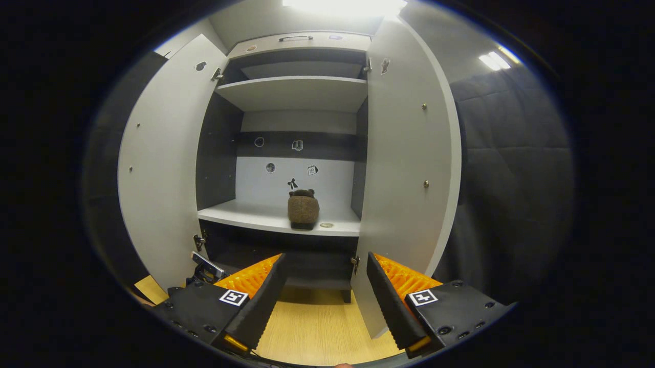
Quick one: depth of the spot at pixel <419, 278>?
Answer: 3.3 inches
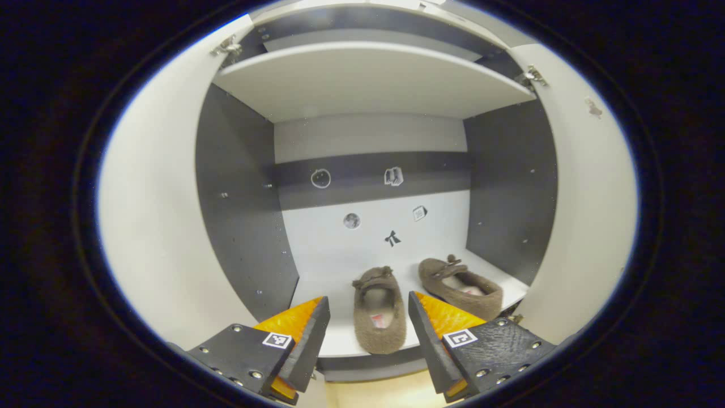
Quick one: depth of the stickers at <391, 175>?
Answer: 16.3 inches
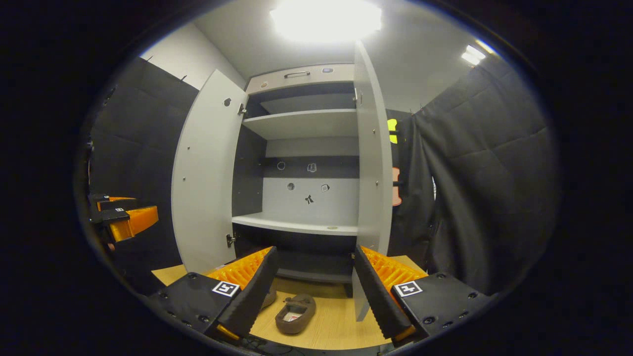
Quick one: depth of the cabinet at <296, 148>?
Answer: 31.8 inches
